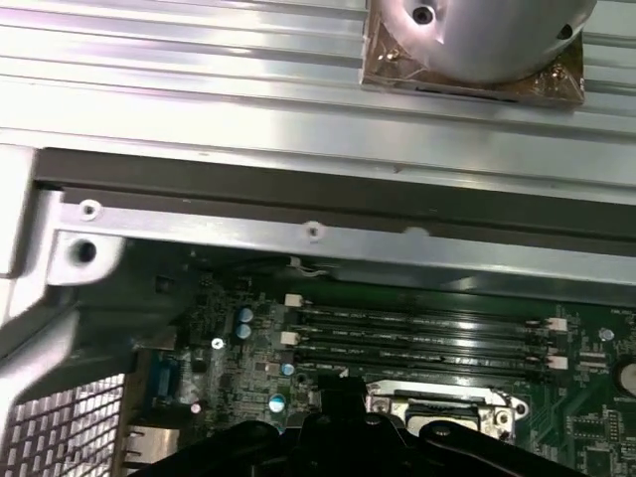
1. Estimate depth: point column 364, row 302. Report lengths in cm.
23.4 cm
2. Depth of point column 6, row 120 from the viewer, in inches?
10.3 in
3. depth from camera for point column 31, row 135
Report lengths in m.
0.261 m
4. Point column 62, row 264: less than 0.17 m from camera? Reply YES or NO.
YES
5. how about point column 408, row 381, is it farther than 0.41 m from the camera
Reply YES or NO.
NO
